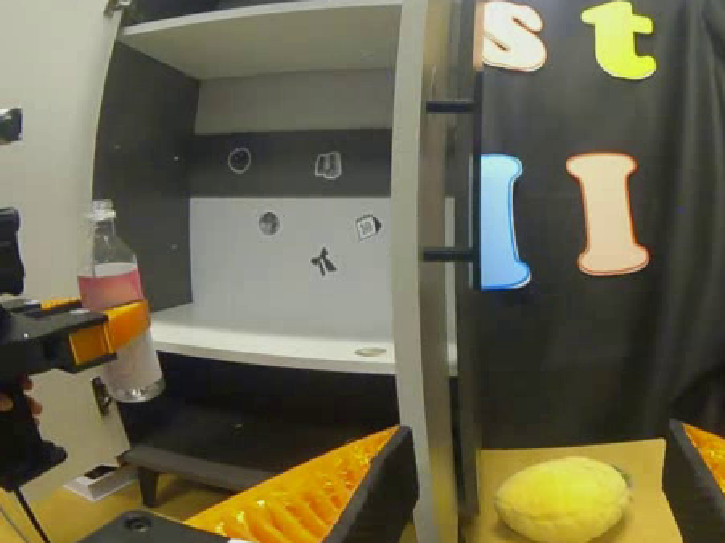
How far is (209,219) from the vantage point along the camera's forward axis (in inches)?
37.04

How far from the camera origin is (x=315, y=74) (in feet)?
2.86

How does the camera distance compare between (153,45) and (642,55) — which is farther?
(642,55)

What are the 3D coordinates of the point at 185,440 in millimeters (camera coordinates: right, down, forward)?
(-304, 305, 761)

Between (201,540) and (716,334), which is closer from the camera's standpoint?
(201,540)

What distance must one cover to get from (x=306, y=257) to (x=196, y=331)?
0.846 ft

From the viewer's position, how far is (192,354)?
2.210 feet

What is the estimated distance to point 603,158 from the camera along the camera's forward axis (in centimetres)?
102.7

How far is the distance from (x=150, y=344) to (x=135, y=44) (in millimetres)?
558

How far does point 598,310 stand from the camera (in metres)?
1.04

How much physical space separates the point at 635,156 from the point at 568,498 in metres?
0.85

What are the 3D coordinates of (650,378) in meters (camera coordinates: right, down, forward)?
(0.639, 0.301, 1.027)

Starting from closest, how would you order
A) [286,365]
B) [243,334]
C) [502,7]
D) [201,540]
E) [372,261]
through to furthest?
[201,540] → [286,365] → [243,334] → [372,261] → [502,7]

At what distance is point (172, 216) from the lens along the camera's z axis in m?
0.90

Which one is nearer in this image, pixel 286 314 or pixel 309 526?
pixel 309 526

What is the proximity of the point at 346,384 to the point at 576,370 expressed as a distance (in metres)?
0.54

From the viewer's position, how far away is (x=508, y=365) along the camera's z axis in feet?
3.56

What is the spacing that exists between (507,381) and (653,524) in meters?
0.51

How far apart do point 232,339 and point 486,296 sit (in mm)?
575

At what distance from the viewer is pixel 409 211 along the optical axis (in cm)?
32.0

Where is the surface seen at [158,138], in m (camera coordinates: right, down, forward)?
(-0.371, -0.238, 0.824)

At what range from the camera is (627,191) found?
40.17 inches

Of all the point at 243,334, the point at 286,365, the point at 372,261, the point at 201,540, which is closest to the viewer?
the point at 201,540
